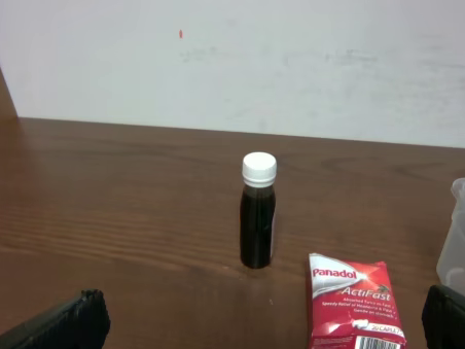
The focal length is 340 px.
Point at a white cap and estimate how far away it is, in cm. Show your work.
Location: (258, 169)
Endpoints: (259, 152), (259, 186)
Apparent size = 186 − 152 = 34 px
Real size ≈ 3.1 cm
Depth = focal length × real size / apparent size = 340 × 3.1 / 34 = 31.0 cm
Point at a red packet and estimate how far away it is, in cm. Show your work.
Location: (356, 335)
Endpoints: (310, 310), (397, 313)
Apparent size = √((397 − 310)² + (313 − 310)²) = 87 px
Real size ≈ 6.6 cm
Depth = focal length × real size / apparent size = 340 × 6.6 / 87 = 25.8 cm
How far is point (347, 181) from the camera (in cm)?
48.3
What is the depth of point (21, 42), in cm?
58.1
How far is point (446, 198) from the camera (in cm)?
45.2
